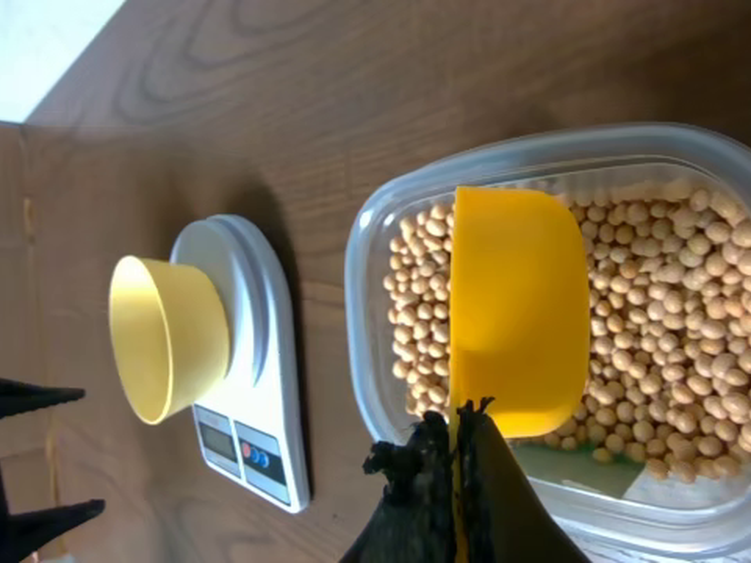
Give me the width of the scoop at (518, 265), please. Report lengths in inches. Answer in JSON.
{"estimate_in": 1.3}
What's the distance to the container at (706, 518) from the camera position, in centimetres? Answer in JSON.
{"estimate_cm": 13.1}
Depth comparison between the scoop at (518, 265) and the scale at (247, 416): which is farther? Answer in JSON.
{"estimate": "scale"}
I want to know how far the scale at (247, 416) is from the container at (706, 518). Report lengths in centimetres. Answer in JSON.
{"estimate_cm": 33.7}
